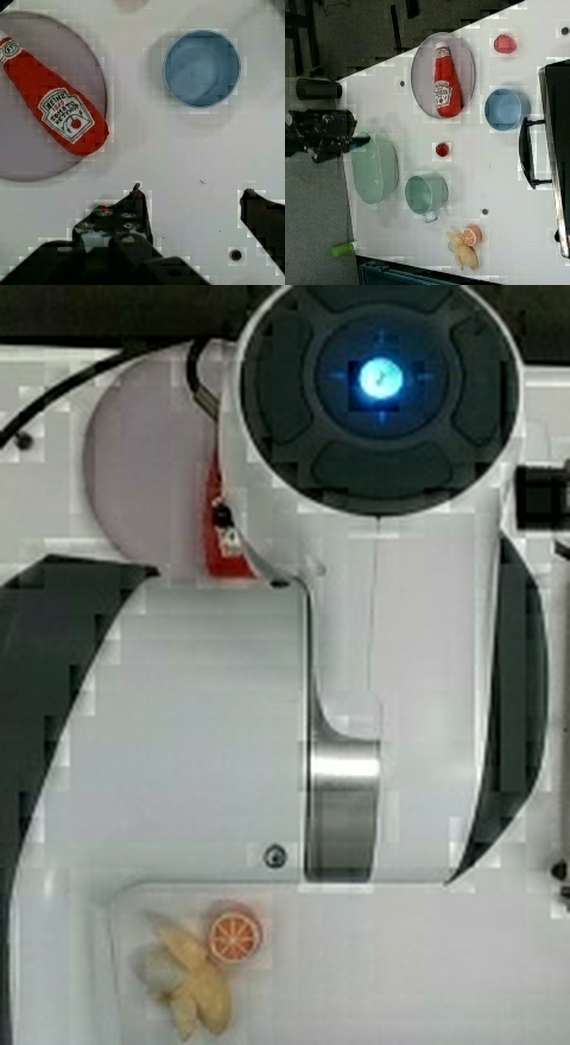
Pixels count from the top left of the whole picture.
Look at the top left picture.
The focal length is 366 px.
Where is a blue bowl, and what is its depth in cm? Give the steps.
Location: (202, 68)
Edges: (164, 69), (240, 69)
Span in the image = 240 - 164 = 76 px
True span ≈ 11.1 cm
Depth = focal length * true span / span in the image = 366 * 11.1 / 76 = 53.5 cm
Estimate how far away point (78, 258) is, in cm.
10.8
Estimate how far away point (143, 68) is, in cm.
55.7
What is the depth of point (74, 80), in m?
0.551
